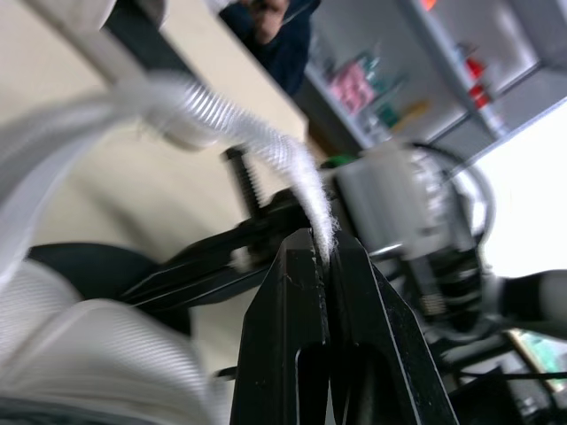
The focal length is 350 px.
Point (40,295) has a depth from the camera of 11.6 centimeters.
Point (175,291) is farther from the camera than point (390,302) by 8.7 centimeters.
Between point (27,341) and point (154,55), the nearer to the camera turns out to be point (27,341).
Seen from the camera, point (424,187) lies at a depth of 13.3 centimeters.
